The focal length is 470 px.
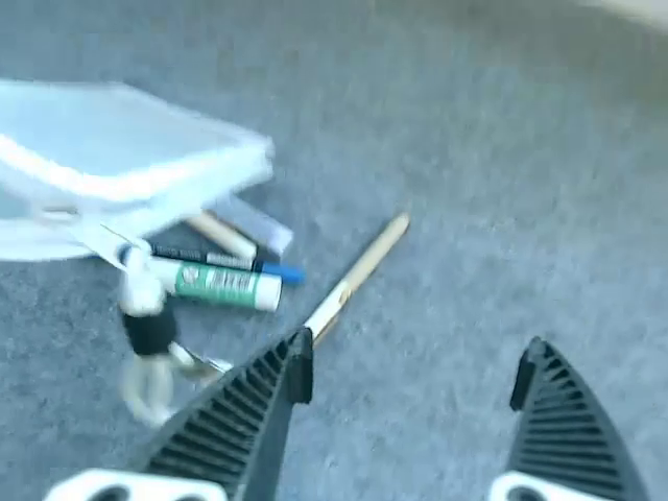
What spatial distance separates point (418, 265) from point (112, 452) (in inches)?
8.14

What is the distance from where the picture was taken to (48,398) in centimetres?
25.7

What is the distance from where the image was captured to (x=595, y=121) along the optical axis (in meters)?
0.350

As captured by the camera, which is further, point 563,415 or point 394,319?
point 394,319

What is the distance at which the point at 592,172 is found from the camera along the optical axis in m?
0.337

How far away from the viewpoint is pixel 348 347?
28.7 centimetres

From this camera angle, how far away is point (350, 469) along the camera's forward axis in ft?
0.871

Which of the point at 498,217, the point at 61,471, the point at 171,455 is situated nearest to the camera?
the point at 171,455

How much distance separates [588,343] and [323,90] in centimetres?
24.6

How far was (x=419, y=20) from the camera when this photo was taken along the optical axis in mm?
366

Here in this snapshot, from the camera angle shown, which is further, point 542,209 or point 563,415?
point 542,209

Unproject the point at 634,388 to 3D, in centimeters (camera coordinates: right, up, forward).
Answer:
(17.8, -8.5, 29.2)

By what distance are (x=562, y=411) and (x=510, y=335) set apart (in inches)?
8.55

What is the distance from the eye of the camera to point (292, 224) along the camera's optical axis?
0.308 metres

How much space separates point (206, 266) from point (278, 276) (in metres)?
0.043

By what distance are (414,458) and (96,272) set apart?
0.217 m

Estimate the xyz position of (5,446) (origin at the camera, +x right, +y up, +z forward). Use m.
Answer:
(-0.181, -0.103, 0.247)

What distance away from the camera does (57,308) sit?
273 millimetres

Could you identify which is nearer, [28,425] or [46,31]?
[28,425]

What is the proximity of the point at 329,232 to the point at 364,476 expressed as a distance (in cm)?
14.7

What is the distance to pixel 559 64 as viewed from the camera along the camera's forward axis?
0.363m

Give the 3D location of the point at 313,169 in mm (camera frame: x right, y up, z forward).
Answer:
(-23, 56, 322)

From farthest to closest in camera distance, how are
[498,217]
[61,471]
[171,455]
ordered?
[498,217]
[61,471]
[171,455]
